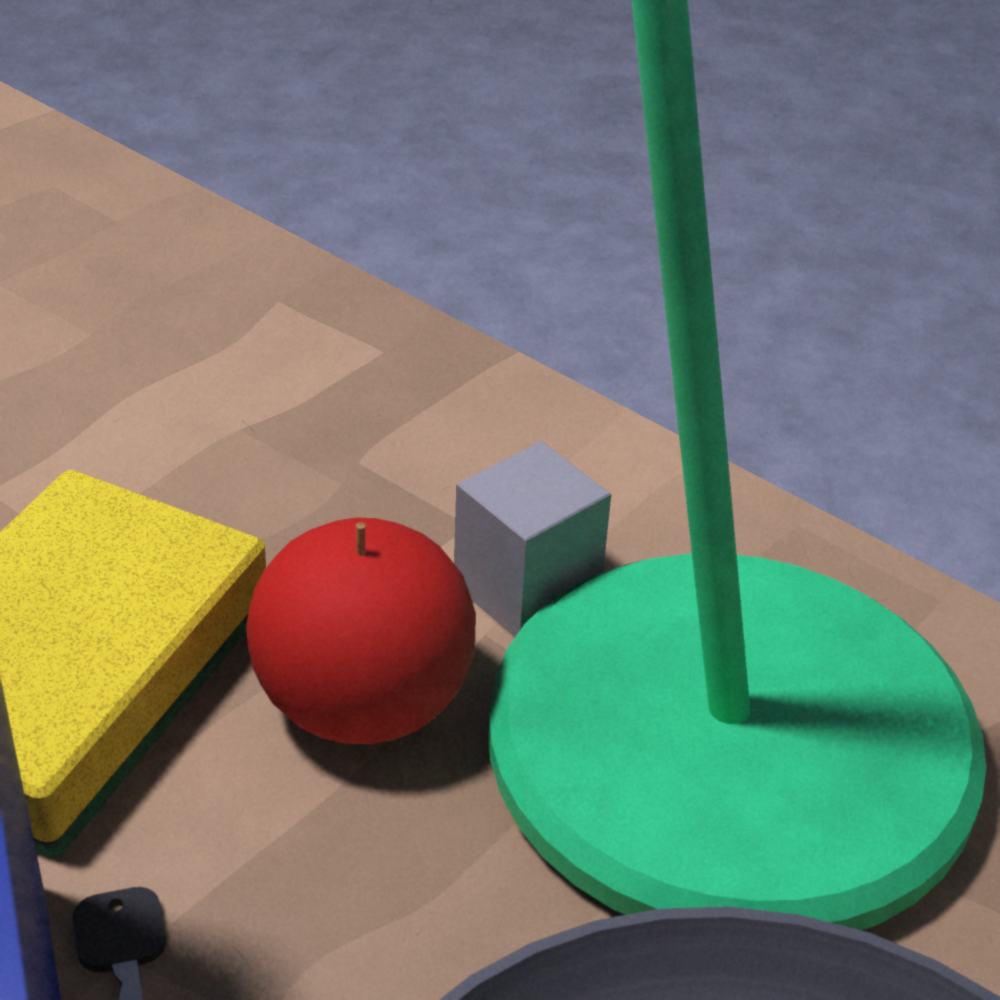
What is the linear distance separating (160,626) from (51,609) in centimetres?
3.3

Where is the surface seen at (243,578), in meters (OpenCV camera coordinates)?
(-0.077, 0.024, 0.547)

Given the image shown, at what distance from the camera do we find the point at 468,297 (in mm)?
2144

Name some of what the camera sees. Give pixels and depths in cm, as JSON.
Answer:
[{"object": "key", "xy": [120, 935], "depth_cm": 47.4}]

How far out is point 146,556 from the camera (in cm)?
54.6

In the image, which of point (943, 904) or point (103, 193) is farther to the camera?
point (103, 193)

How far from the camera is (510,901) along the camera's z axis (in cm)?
49.1

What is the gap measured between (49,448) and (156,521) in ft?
0.287

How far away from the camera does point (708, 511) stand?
46.9cm

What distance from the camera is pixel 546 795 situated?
0.496m

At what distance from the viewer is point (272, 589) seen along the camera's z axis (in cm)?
50.5

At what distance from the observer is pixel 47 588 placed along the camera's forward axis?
0.534m

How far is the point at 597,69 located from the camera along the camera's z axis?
257.9 cm

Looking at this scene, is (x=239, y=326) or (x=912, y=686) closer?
(x=912, y=686)

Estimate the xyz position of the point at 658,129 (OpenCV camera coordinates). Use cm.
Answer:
(3.5, -8.2, 40.2)

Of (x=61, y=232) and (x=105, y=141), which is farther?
(x=105, y=141)

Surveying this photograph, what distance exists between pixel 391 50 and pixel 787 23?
597mm

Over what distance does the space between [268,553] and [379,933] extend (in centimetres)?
15.2
